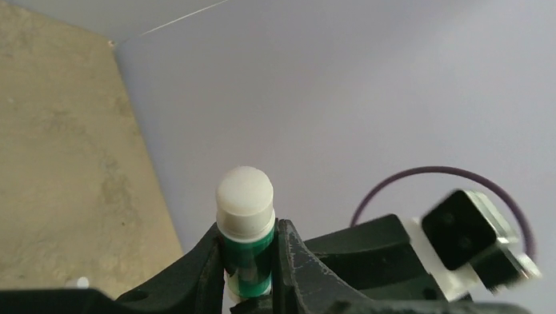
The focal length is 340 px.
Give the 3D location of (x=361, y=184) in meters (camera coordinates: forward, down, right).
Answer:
(0.722, 0.059, 0.174)

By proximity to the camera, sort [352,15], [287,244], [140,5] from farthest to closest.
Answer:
[352,15], [140,5], [287,244]

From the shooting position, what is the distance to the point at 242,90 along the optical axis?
0.738 m

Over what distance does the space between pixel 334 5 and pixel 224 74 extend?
0.264 meters

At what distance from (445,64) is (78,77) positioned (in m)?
0.674

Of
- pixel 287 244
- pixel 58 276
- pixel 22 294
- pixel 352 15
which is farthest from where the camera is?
pixel 352 15

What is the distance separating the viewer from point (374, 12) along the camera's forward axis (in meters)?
0.685

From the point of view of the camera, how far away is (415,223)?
0.796 ft

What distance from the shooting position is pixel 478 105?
26.43 inches

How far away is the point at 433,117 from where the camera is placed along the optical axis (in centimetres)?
68.7

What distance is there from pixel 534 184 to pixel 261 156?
0.546m

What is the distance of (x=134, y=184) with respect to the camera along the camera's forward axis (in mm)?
652

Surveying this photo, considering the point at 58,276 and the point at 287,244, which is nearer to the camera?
the point at 287,244

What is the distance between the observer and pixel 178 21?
74.5 centimetres

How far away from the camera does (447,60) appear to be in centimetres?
67.3

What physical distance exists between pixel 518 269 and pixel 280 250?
169mm

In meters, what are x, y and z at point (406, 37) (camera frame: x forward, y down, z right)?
(0.680, -0.235, 0.250)

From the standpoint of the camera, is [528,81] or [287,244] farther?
[528,81]

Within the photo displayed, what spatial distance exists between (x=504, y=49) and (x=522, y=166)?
0.745 ft

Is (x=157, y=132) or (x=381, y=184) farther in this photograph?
(x=157, y=132)

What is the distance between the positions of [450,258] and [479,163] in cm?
54.5

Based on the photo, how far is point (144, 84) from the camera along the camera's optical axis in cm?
76.5

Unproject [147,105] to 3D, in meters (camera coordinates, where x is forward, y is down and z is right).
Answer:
(0.764, -0.115, -0.291)
